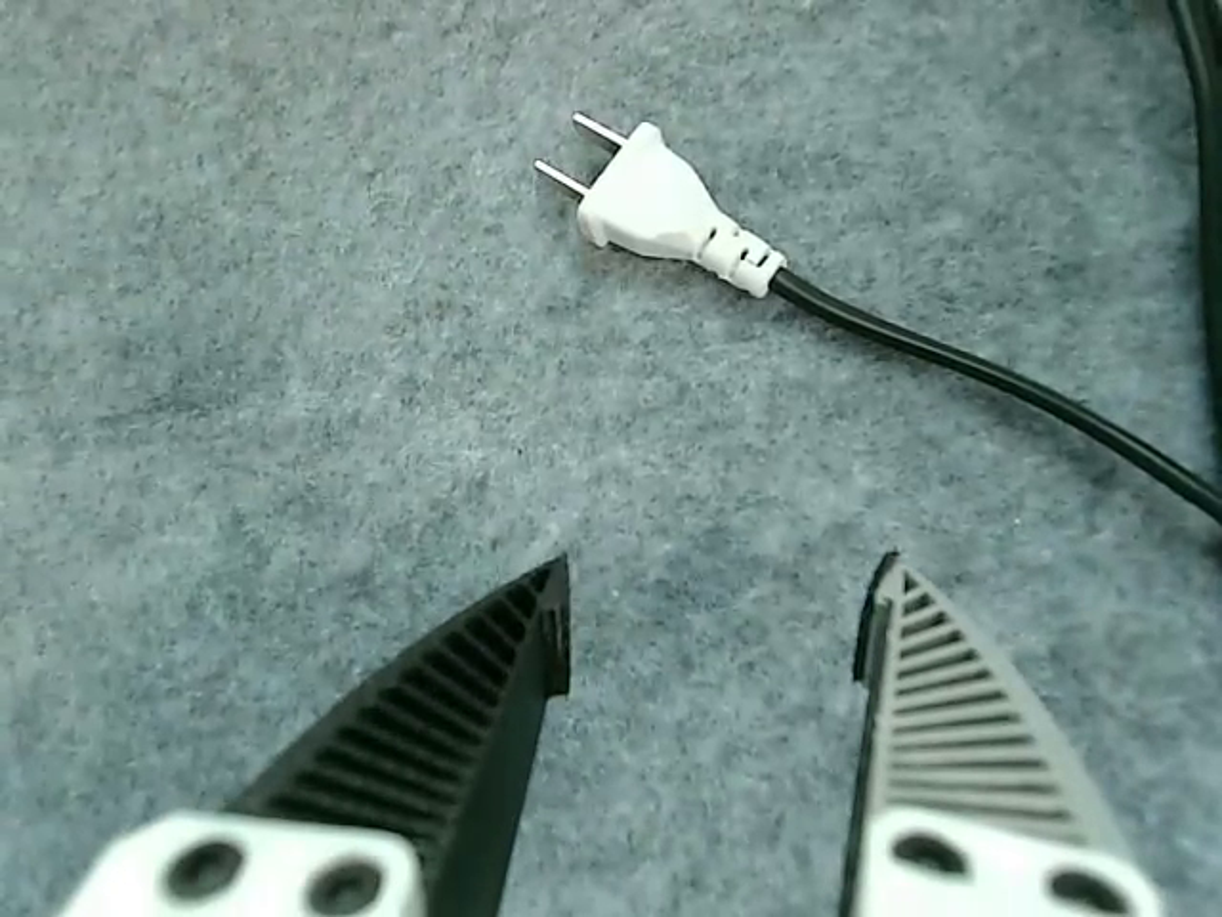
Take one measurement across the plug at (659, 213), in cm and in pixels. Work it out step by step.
Actual size ≈ 1.9 cm
Opposite edges: (624, 249), (698, 176)
Size in the image = √((698 - 624)² + (249 - 176)²) = 104 px
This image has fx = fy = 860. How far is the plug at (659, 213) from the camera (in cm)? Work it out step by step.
Distance = focal length · actual size / size in the image = 860 · 1.9 / 104 = 15.7 cm
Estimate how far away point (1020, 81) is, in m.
0.166
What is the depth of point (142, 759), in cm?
16.9
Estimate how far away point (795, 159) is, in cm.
17.1
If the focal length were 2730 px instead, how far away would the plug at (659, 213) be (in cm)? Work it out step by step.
Distance = focal length · actual size / size in the image = 2730 · 1.9 / 104 = 49.9 cm
